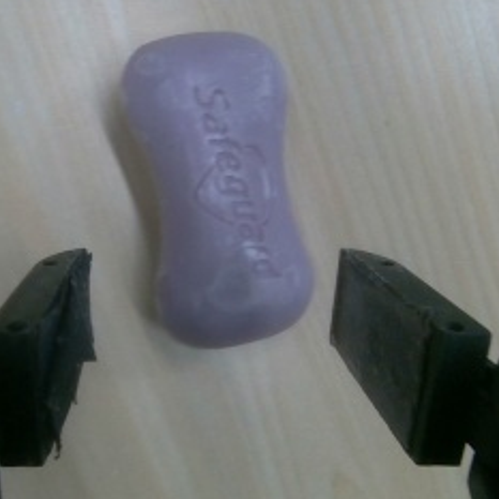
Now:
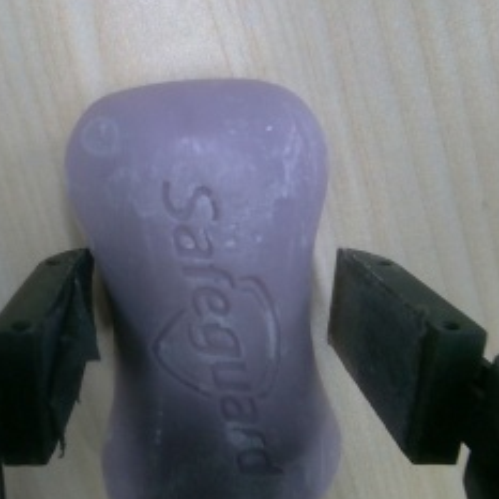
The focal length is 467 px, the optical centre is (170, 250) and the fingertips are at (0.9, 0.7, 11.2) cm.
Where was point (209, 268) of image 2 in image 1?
[225, 140]
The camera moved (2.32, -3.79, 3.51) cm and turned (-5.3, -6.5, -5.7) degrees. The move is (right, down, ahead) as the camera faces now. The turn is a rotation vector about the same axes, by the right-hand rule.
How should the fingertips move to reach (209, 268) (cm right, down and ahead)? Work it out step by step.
Match in image 1: (225, 140)
Lens distortion: small
Without the rotation = (225, 140) rotated by (5.3, 6.5, 5.7) degrees = (295, 99)
Shift in y = 99 − 268 = -169 px
Pixels from centre = 99 − 250 = -151 px
Depth = (focal length × move down − pixels from centre × move ahead) ÷ shift = (467 × (-3.79) − (-151) × 3.51) ÷ (-169) = (-1769.93 − (-530.01)) ÷ (-169) = -1239.92 ÷ (-169) = 7.3 cm
Right of the camera = (x − centre x) × depth ÷ focal length = (209 − 170) × 7.3 ÷ 467 = 0.6 cm
Down from the camera = (y − centre y) × depth ÷ focal length = (268 − 250) × 7.3 ÷ 467 = 0.3 cm
From the fingertips = (right, down, depth) − fingertips = (0.6, 0.3, 7.3) − (0.9, 0.7, 11.2) = (-0.3, -0.4, -3.9) cm
Would closing now pinch that exact spot? maybe
